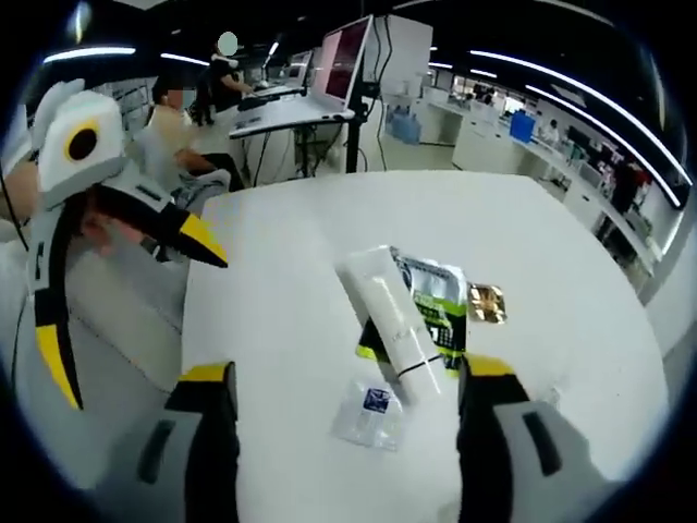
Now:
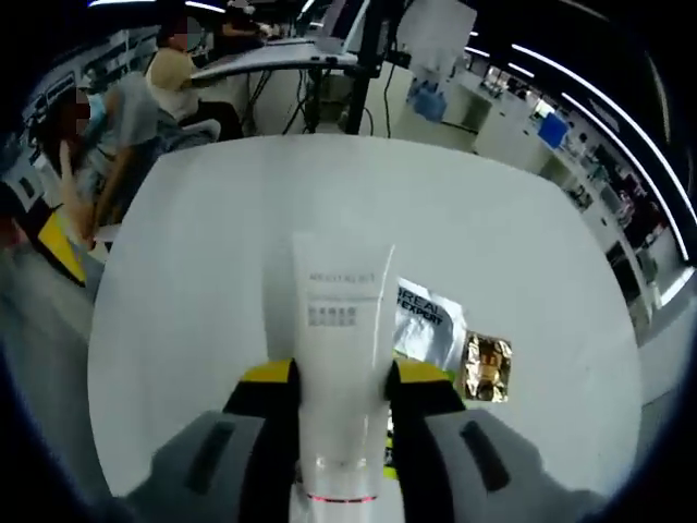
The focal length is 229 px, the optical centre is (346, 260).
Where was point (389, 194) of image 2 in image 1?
[397, 211]
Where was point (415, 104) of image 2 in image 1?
[392, 130]
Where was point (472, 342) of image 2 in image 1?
[472, 288]
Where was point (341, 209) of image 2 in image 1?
[370, 224]
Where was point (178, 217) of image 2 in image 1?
[252, 240]
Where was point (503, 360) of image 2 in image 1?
[497, 296]
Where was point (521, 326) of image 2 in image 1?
[505, 277]
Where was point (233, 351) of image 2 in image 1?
[328, 311]
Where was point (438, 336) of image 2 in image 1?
[449, 285]
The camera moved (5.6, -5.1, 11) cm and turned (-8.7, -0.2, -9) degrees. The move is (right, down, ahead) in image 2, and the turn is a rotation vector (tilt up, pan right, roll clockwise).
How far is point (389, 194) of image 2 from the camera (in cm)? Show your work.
Same point in image 1: (397, 211)
Lens distortion: small
Corrected for the turn = (397, 211) rotated by (8.7, 0.2, 9) degrees = (410, 182)
Shift in x = 410 − 389 = 21 px
Pixels from centre = 410 − 346 = 64 px
Depth = (focal length × move right − pixels from centre × move ahead) / shift = (229 × 5.6 − 64 × 11) / 21 = (1282.4 − 704) / 21 = 578.4 / 21 = 27.5 cm
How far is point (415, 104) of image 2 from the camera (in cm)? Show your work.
Same point in image 1: (392, 130)
Lens distortion: too large to triangulate
Estimated depth ≈ 269.8 cm
